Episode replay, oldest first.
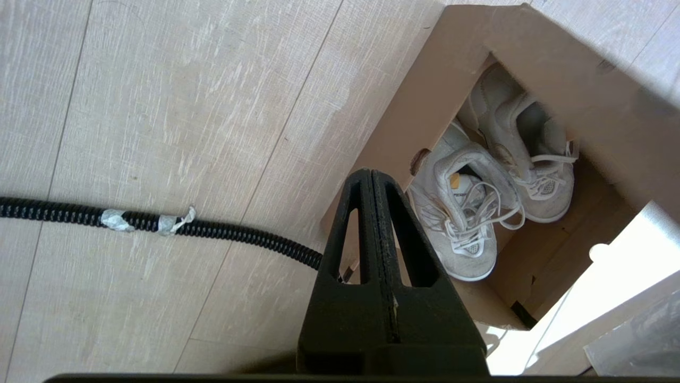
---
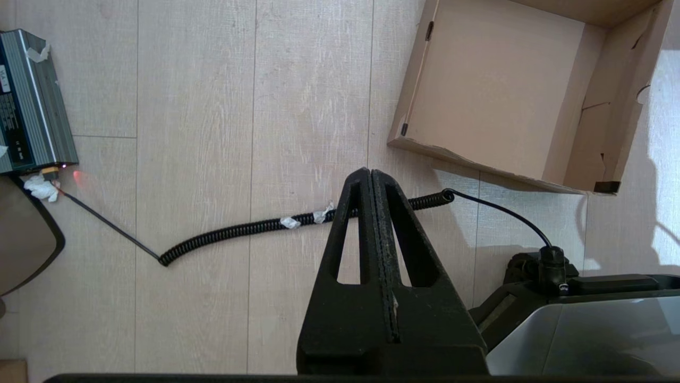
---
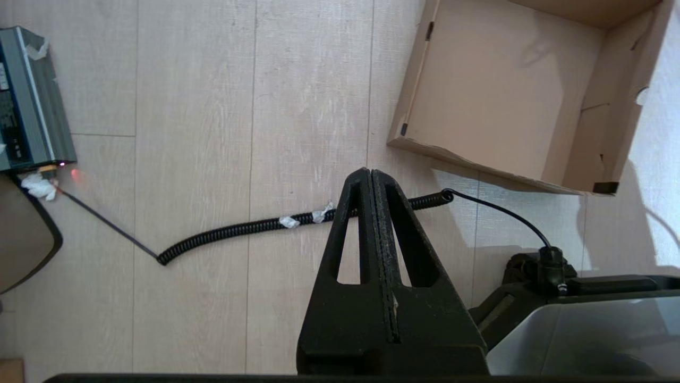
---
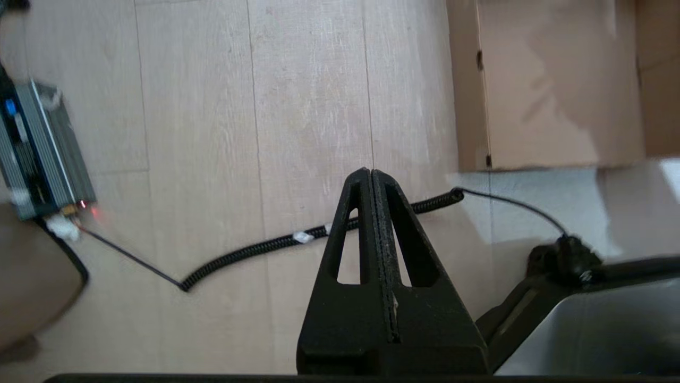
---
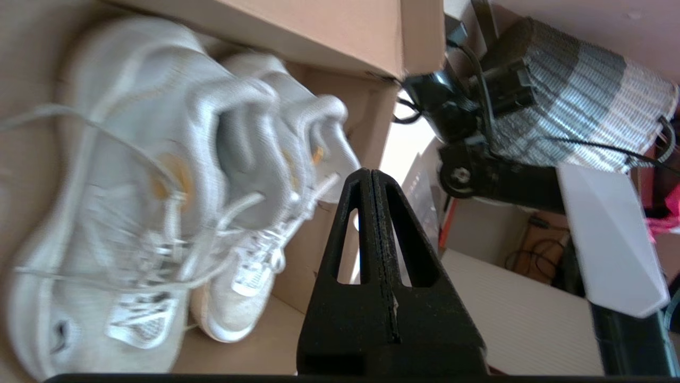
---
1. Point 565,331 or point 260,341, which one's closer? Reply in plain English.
For point 260,341 versus point 565,331, closer to the camera is point 260,341.
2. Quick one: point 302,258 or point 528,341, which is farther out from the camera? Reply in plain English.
Of the two, point 528,341 and point 302,258, the farther is point 528,341.
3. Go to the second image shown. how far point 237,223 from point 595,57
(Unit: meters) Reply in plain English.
Measured point to point, point 237,223 and point 595,57 are 0.708 m apart.
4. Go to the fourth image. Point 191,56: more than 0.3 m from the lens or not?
Yes
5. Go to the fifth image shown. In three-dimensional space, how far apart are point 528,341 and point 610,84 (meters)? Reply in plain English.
Point 528,341 and point 610,84 are 0.598 m apart.
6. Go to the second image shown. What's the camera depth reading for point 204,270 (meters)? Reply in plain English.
The picture puts point 204,270 at a depth of 0.616 m.
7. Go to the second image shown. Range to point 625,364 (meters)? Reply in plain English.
Relative to the camera, point 625,364 sits at a depth of 0.364 m.
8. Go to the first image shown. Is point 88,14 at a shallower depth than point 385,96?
Yes
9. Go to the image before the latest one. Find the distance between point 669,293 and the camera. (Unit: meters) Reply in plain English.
Point 669,293 lies at roughly 0.344 m from the camera.
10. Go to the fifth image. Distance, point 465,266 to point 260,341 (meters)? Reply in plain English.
The actual distance between point 465,266 and point 260,341 is close to 0.656 m.
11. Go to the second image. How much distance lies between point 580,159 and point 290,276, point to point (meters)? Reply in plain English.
The distance of point 580,159 from point 290,276 is about 0.545 m.
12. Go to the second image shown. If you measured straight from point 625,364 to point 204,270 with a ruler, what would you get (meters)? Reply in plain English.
The distance separating point 625,364 and point 204,270 is roughly 0.605 m.
